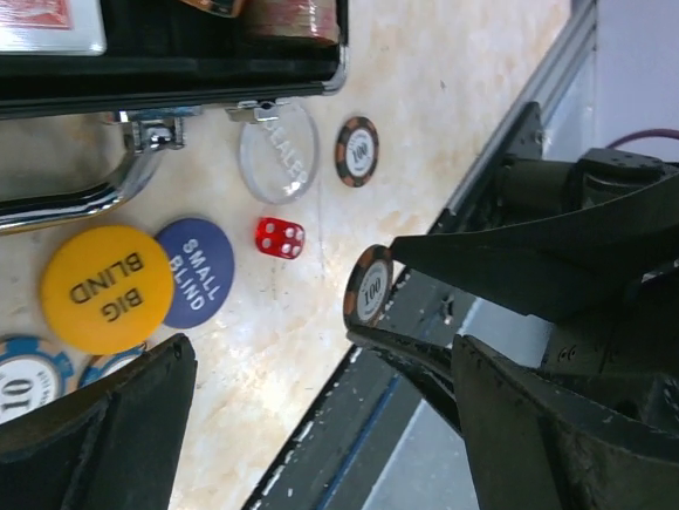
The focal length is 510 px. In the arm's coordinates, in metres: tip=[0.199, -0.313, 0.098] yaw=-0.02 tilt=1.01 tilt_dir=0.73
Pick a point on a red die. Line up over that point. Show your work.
Red die: at (281, 235)
Going straight down, the gripper lands at: (164, 295)
Offset right in the picture ~ 0.063 m
Offset up in the picture ~ 0.017 m
Picture right, in the arm's axes = (cos(yaw), sin(yaw)) = (cos(-0.02), sin(-0.02)) = (1.000, -0.020)
Picture up, in the arm's axes = (-sin(yaw), cos(yaw)) = (0.020, 1.000)
Move = offset right * picture right + offset up * picture up = 0.063 * (1.000, -0.020) + 0.017 * (0.020, 1.000) = (0.063, 0.016) m
New position = tip + move = (0.199, -0.313) + (0.063, 0.016) = (0.262, -0.297) m
Length of the move = sqrt(0.063**2 + 0.016**2) = 0.065 m
Lined up before moving (within 0.02 m)? 0.065 >= 0.02, so no
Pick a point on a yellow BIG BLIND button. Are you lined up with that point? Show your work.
Yellow BIG BLIND button: at (104, 292)
Going straight down, the gripper lands at: (164, 295)
Offset right in the picture ~ -0.024 m
Offset up in the picture ~ 0.006 m
Picture right, in the arm's axes = (cos(yaw), sin(yaw)) = (cos(-0.02), sin(-0.02)) = (1.000, -0.020)
Picture up, in the arm's axes = (-sin(yaw), cos(yaw)) = (0.020, 1.000)
Move = offset right * picture right + offset up * picture up = -0.024 * (1.000, -0.020) + 0.006 * (0.020, 1.000) = (-0.024, 0.006) m
New position = tip + move = (0.199, -0.313) + (-0.024, 0.006) = (0.175, -0.307) m
Length of the move = sqrt((-0.024)**2 + 0.006**2) = 0.025 m
Lined up (within 0.02 m)? 0.025 >= 0.02, so no
